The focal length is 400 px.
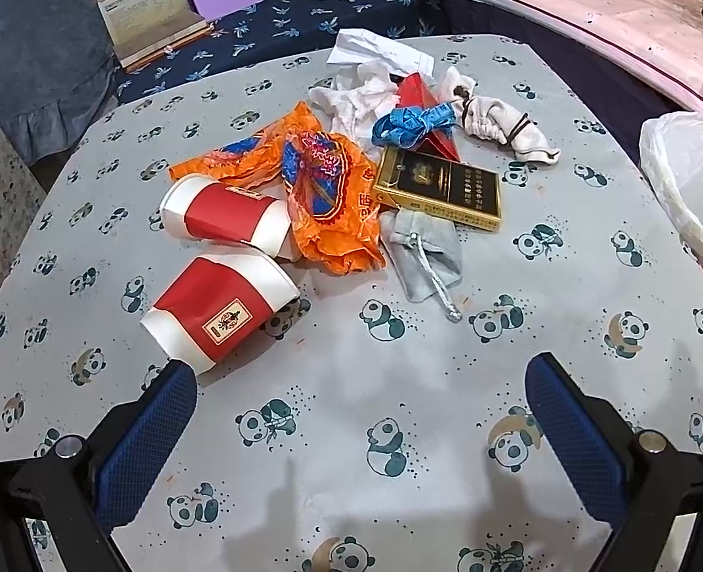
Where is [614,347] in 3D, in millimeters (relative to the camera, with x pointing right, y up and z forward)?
(164, -43, 214)

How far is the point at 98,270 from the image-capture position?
1.039ft

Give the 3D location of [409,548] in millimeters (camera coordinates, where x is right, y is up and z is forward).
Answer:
(29, -137, 175)

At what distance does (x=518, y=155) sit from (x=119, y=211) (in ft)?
1.27

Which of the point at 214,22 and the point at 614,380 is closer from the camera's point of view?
the point at 614,380

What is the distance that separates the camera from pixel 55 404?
0.806ft

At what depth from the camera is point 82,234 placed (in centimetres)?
35.2

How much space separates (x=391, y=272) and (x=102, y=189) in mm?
350

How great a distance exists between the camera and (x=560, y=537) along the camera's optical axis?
162mm

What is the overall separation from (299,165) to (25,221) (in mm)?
740

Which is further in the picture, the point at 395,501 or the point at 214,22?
the point at 214,22

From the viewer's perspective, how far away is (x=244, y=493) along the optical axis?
0.20m

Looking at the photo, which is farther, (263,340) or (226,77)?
(226,77)

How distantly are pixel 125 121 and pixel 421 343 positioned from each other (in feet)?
1.71

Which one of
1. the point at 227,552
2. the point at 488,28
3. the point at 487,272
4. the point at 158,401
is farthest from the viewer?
the point at 488,28

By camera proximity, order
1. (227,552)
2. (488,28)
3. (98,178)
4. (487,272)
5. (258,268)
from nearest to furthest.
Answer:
(227,552), (258,268), (487,272), (98,178), (488,28)

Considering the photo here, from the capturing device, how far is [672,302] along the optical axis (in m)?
0.22

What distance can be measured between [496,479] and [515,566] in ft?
0.17

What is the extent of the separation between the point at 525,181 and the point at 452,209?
85 mm

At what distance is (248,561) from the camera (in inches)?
7.08

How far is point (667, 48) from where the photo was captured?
342 mm

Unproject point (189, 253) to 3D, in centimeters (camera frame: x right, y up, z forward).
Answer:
(-13.2, 2.4, 31.1)

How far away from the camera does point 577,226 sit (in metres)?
0.27
